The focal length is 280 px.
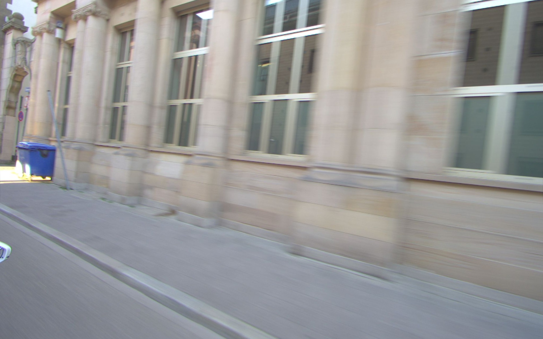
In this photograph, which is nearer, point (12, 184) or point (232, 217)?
point (232, 217)

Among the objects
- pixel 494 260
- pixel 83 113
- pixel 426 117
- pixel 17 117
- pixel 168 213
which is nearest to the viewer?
pixel 494 260

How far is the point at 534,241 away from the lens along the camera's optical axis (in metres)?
3.48

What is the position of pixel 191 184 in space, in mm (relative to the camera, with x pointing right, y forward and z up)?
(-1791, 6192, -162)

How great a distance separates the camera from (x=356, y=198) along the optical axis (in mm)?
4253

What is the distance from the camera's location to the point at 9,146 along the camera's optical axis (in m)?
15.0

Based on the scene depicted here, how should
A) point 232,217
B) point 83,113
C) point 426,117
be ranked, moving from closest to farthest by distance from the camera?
point 426,117, point 232,217, point 83,113

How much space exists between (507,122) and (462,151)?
0.66 meters

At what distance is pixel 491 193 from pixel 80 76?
11.9m

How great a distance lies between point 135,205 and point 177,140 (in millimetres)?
2073

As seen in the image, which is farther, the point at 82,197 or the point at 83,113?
the point at 83,113

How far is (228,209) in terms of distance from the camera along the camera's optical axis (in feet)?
20.1

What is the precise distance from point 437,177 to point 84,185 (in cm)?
1018

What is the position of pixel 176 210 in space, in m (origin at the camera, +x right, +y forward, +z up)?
(-2.41, 6.99, -0.79)

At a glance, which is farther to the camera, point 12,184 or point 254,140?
point 12,184

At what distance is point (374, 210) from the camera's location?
13.5 feet

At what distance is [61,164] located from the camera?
9684mm

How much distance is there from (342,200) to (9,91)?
18687 millimetres

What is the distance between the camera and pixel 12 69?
47.5 feet

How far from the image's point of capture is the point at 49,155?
10.2 meters

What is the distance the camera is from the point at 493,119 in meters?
4.13

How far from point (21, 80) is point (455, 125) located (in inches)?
768

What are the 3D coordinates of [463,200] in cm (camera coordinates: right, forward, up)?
(272, 398, -32)
